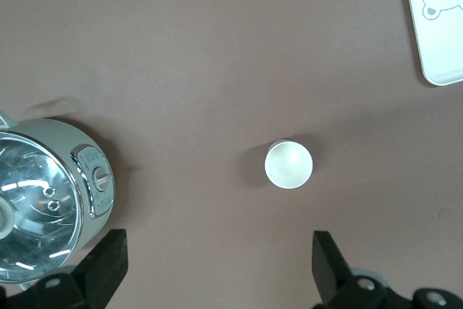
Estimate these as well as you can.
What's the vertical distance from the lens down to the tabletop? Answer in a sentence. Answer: The camera is at 578 millimetres.
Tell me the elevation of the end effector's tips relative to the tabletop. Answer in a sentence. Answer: The drop is 423 millimetres.
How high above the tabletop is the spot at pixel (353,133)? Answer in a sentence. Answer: Its height is 0 millimetres.
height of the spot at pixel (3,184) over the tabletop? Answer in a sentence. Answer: Its height is 78 millimetres.
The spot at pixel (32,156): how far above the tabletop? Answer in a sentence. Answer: It's 86 millimetres up.
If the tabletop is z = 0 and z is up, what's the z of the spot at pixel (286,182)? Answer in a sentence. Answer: Its height is 77 millimetres.
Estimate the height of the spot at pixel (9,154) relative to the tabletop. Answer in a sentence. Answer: Its height is 82 millimetres.
